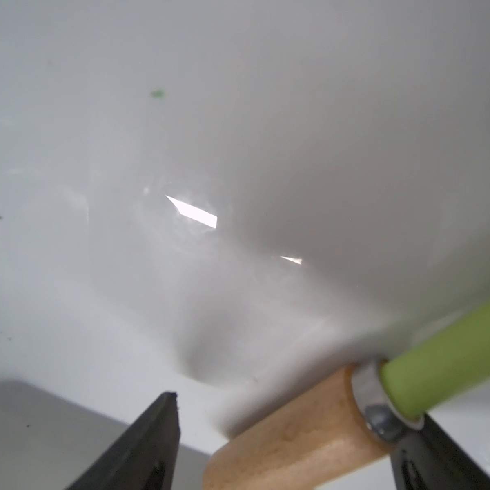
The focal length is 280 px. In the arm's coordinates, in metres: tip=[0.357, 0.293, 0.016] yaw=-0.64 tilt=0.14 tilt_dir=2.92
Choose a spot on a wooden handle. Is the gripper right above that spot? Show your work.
Wooden handle: pixel (312, 441)
Spot straight below the gripper: (282, 403)
Error right in the image ≈ 0.010 m
Error up in the image ≈ 0.010 m (measured in the arm's xy plane; from this camera angle, the point appears below the landing spot)
Image right, in the arm's axes = (cos(yaw), sin(yaw)) = (cos(-0.64), sin(-0.64)) = (0.802, -0.597)
Image up, in the arm's axes = (-sin(yaw), cos(yaw)) = (0.597, 0.802)
Move = error right * image right + error up * image up = 0.010 * (0.802, -0.597) + 0.010 * (0.597, 0.802) = (0.014, 0.002) m
Goal = tip + move = (0.357, 0.293) + (0.014, 0.002) = (0.371, 0.295) m
Length of the move = sqrt(0.014^2 + 0.002^2) = 0.014 m
Lined up (within 0.02 m)? 0.014 < 0.02, so yes
